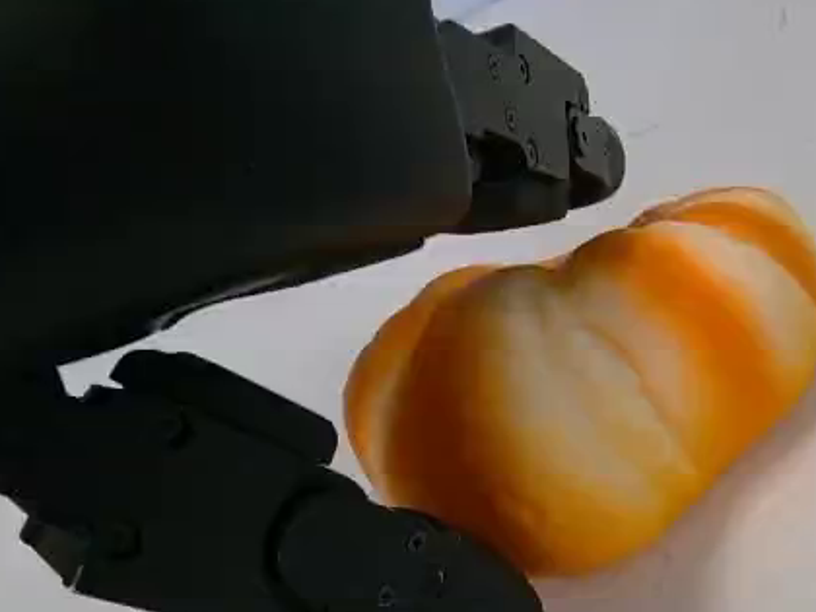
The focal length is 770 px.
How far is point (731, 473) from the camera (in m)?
0.161
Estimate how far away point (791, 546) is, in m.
0.142
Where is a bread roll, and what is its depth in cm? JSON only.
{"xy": [597, 401], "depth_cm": 13.8}
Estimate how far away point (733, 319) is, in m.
0.143
